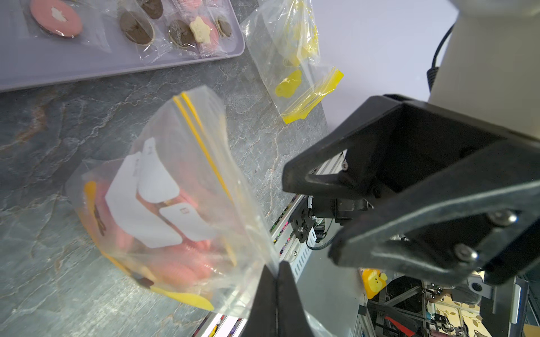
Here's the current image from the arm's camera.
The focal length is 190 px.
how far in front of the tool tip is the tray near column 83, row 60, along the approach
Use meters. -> Approx. 0.144 meters.
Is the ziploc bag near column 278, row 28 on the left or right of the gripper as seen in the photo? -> Right.
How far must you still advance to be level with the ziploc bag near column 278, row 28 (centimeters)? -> Approx. 34.6 centimeters.
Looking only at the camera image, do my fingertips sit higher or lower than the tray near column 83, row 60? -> Lower.
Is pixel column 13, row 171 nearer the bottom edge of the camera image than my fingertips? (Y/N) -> N.
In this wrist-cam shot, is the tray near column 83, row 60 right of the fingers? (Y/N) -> N.
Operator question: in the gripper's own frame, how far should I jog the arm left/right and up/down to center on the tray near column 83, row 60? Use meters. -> 0.182 meters to the left, then 0.091 meters up.
